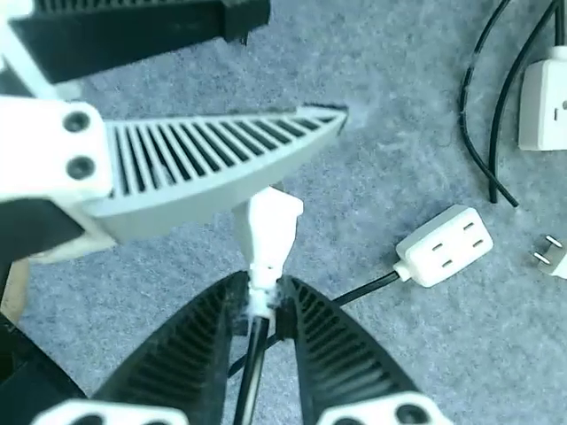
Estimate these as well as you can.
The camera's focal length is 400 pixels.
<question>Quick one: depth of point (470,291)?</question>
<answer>25.2cm</answer>
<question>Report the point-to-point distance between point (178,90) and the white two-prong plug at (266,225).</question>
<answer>13.0cm</answer>
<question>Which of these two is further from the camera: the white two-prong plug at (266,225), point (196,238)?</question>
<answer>point (196,238)</answer>
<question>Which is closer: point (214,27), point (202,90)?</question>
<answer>point (214,27)</answer>
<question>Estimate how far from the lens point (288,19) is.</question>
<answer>21.5cm</answer>
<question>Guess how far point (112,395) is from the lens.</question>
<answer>7.7cm</answer>
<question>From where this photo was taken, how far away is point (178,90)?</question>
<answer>21.7cm</answer>
